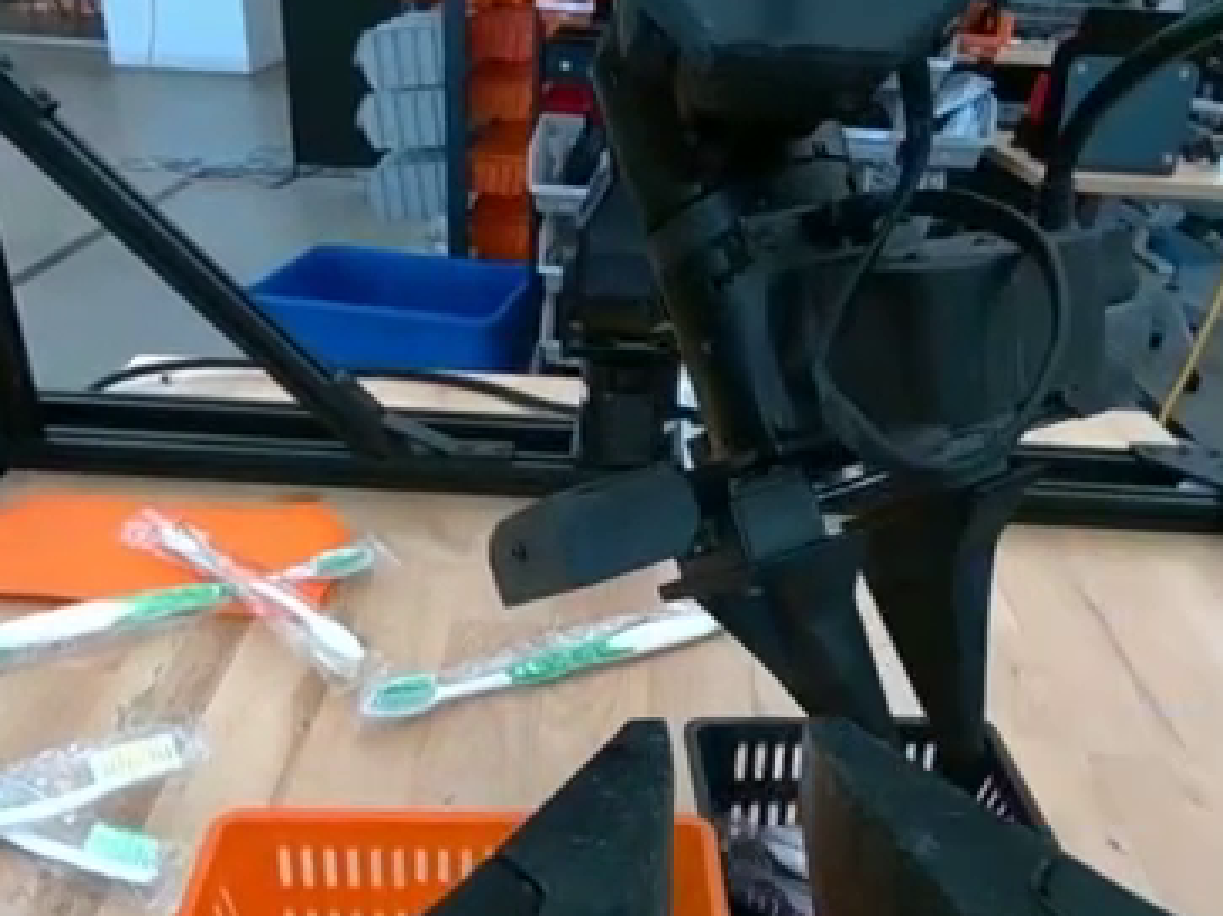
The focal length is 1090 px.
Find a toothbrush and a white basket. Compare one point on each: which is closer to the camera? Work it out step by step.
Toothbrush: at (405, 698), depth ≈ 46.6 cm
White basket: at (399, 45), depth ≈ 249.1 cm
Compare the depths: 46.6 < 249.1
Closer: toothbrush
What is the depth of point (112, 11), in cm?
481.7
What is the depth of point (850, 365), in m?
0.24
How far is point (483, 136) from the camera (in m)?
2.64
